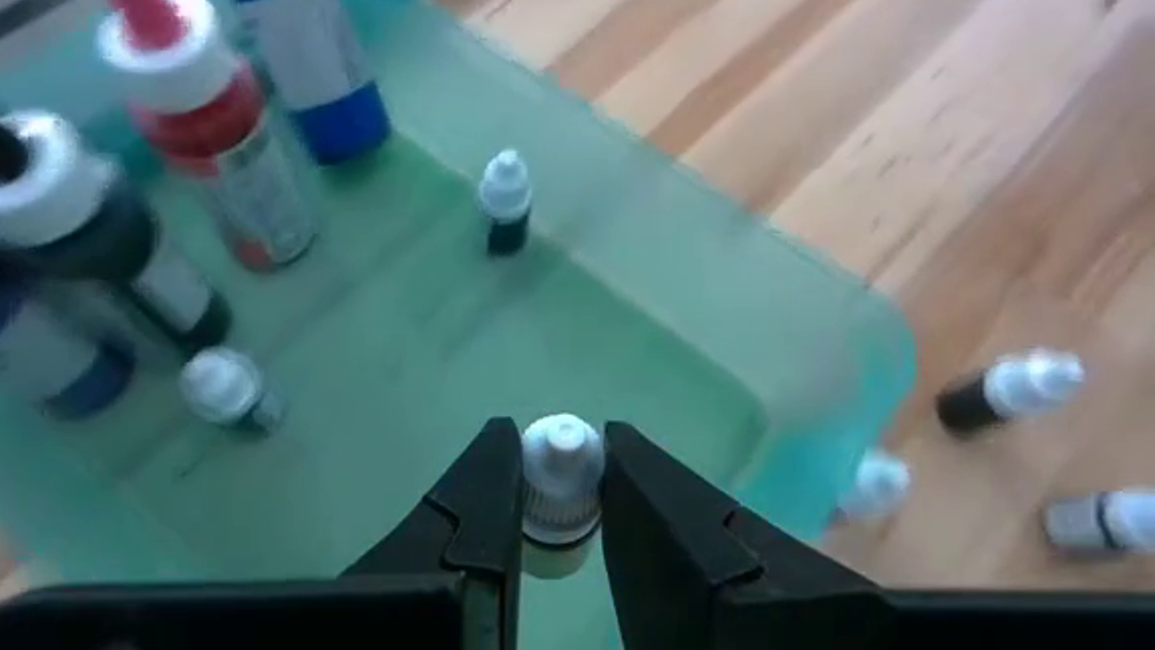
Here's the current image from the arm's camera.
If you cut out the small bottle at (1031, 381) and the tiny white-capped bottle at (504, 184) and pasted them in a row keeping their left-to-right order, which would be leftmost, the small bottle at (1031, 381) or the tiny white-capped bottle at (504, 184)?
the tiny white-capped bottle
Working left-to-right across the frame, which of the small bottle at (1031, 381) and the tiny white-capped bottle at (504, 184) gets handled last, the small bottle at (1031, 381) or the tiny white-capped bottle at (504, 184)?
the small bottle
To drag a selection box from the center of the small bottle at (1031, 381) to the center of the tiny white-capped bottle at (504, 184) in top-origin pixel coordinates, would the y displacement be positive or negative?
negative
